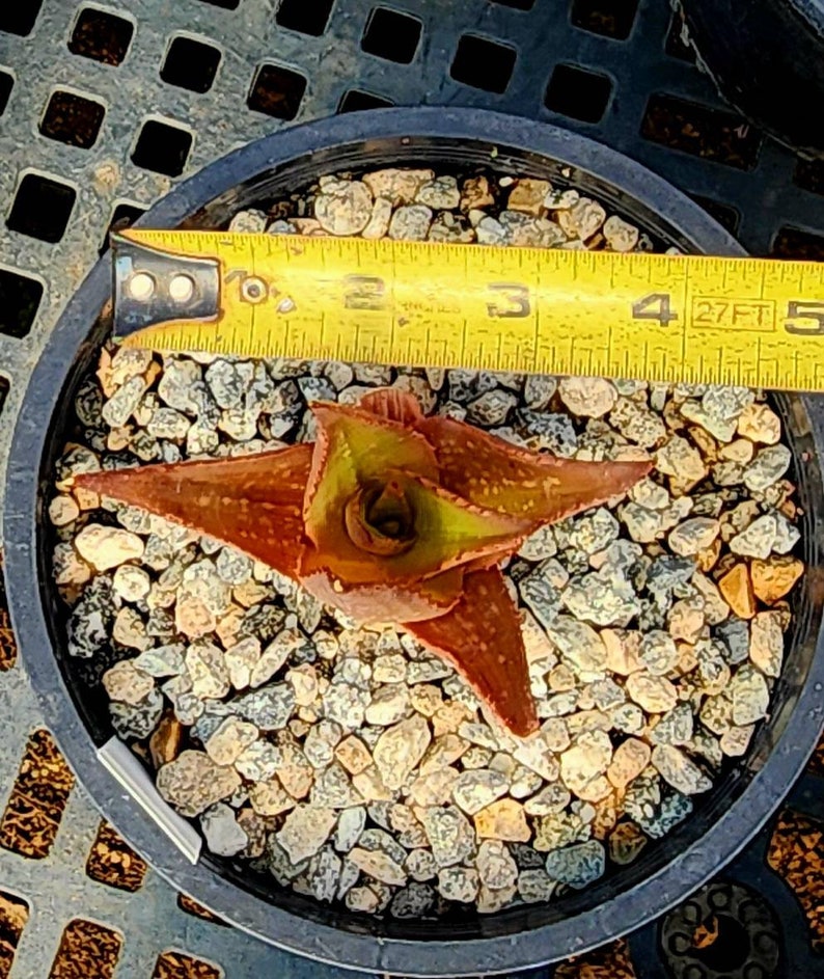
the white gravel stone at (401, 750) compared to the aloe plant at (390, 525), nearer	the aloe plant
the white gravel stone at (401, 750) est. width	0.9 cm
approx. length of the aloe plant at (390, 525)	9.5 cm
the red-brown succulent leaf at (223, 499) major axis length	4.0 cm
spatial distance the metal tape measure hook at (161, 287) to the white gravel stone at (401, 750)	10.9 cm
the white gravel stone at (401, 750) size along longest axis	1.5 cm
